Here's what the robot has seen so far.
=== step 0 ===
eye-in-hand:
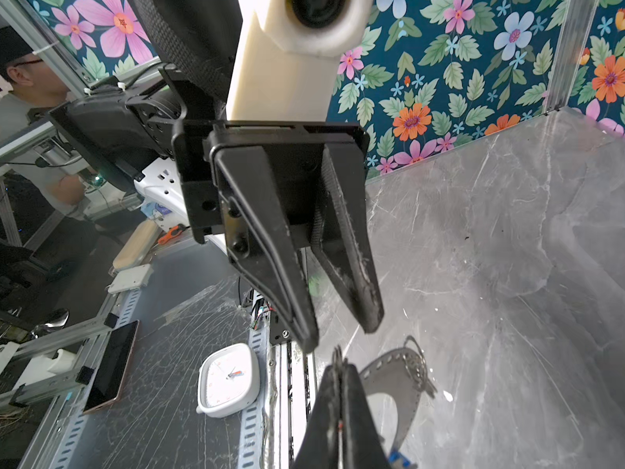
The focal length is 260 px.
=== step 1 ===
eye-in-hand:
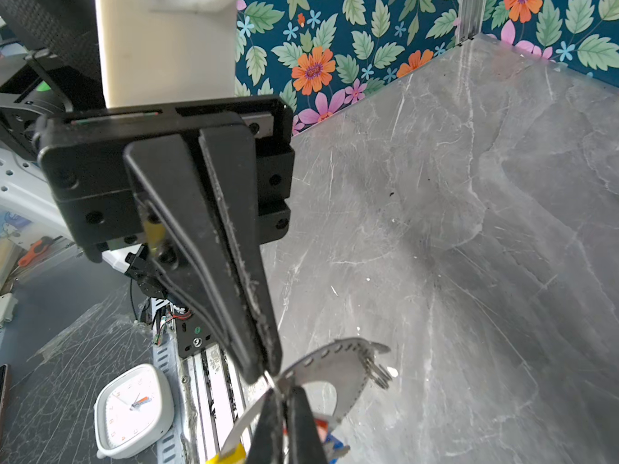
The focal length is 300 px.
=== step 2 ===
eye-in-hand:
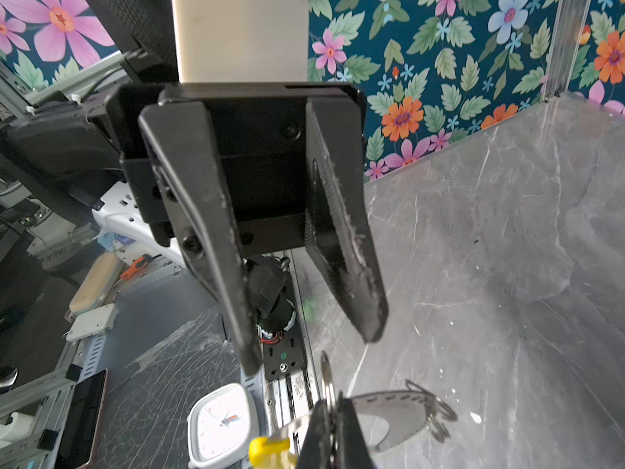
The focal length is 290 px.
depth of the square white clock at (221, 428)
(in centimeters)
40.7 cm
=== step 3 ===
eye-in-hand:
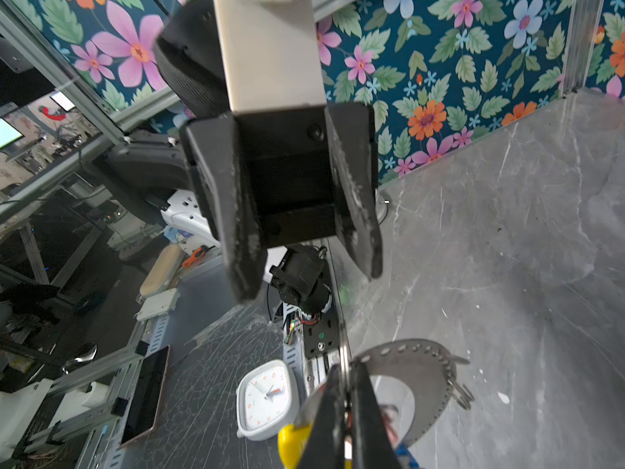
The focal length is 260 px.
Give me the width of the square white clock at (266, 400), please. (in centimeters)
10.3 cm
